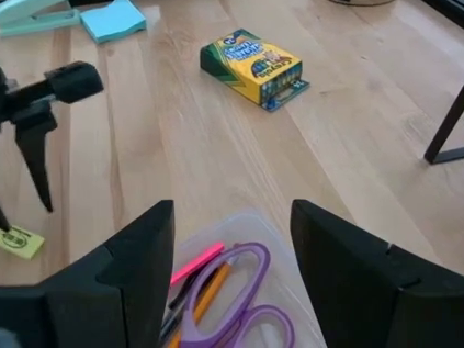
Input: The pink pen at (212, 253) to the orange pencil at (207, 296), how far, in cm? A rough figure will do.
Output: Measured in 3D, the distance from the pink pen at (212, 253) to the orange pencil at (207, 296) is 3 cm.
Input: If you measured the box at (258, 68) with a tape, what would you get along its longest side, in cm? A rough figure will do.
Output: The maximum extent of the box at (258, 68) is roughly 12 cm.
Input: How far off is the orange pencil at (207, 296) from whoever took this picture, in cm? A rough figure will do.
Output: The depth of the orange pencil at (207, 296) is 25 cm.
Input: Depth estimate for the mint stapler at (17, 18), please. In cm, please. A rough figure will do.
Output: Measured from the camera, the mint stapler at (17, 18) is 50 cm away.
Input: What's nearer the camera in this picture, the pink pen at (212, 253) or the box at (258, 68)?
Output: Out of the pink pen at (212, 253) and the box at (258, 68), closest to the camera is the pink pen.
